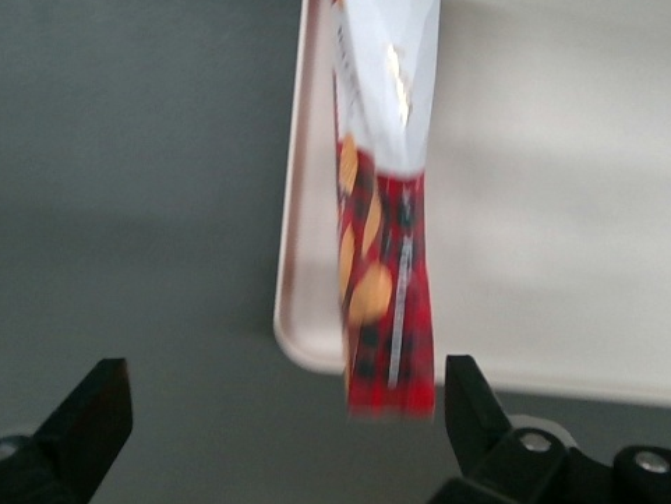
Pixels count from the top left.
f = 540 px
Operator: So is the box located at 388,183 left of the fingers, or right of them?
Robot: Right
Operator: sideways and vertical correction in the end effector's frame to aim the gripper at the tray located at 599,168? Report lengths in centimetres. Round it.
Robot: Right 18 centimetres / up 4 centimetres
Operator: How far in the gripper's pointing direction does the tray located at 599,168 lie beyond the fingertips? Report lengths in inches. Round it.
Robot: Around 7 inches
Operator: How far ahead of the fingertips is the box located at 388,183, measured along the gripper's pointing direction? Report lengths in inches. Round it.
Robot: Around 3 inches
